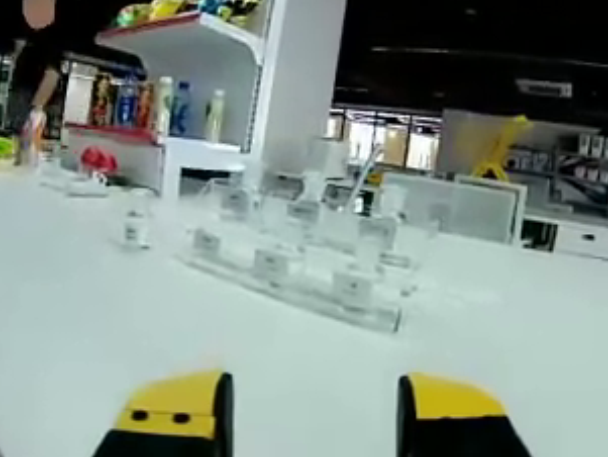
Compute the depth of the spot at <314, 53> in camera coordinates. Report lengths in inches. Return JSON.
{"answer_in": 141.6}
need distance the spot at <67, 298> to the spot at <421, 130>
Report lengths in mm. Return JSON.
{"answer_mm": 5626}
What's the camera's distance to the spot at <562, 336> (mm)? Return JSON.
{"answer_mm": 462}
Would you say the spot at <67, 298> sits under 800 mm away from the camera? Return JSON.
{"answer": true}
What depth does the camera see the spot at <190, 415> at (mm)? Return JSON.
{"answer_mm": 89}
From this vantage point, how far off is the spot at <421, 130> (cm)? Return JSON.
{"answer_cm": 552.8}
